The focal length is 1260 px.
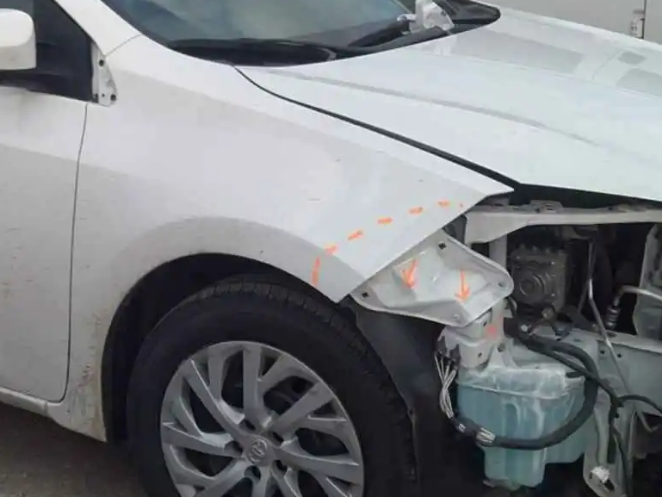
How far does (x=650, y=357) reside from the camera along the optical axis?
9.20 ft

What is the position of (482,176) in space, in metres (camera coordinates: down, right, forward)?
(-0.15, 0.31, 2.64)

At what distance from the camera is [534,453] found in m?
2.68

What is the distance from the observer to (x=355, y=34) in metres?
3.37

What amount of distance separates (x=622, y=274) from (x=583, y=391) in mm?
363

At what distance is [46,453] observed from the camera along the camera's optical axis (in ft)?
11.9

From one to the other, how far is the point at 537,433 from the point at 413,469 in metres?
0.26

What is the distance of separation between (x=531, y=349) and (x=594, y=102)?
0.65 m

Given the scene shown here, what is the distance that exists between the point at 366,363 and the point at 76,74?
986mm

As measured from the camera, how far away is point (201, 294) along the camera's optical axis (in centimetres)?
283

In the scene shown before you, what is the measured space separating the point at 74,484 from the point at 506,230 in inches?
59.0

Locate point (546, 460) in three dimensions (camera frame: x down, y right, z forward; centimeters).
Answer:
(44, 44, 270)

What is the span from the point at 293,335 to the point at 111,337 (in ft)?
1.79

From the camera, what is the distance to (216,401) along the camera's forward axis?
2.84 meters

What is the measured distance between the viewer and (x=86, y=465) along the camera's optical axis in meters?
3.57

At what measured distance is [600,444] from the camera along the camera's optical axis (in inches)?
110

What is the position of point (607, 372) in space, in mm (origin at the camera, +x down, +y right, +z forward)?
(265, 587, 2802)

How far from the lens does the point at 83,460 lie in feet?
11.8
